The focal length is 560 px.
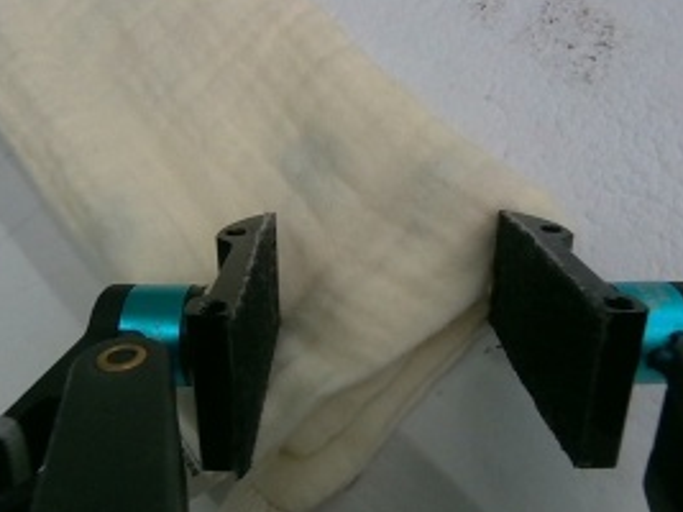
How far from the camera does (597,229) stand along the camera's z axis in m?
0.113

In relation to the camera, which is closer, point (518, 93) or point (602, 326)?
point (602, 326)

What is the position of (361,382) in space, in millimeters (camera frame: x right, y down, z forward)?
(3, 21, 94)

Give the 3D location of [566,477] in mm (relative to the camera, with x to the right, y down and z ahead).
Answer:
(39, 38, 97)

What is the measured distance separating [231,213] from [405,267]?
39mm

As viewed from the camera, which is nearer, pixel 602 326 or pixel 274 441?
pixel 602 326

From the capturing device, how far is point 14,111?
137 mm

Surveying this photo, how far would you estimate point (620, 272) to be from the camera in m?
0.109

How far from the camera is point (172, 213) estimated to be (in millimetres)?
119

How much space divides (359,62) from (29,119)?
0.082 meters

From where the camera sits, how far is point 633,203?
0.115 m

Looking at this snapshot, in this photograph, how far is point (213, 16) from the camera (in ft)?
0.489

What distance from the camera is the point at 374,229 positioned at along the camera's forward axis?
0.359 feet

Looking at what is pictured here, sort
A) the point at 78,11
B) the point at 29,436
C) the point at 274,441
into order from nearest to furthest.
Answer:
the point at 29,436 → the point at 274,441 → the point at 78,11

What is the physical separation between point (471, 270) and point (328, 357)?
0.030m

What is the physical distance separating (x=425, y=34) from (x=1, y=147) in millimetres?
111

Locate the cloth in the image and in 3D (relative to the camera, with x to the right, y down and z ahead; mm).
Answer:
[172,96], at (-43, -41, 139)

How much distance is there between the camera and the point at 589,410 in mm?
69
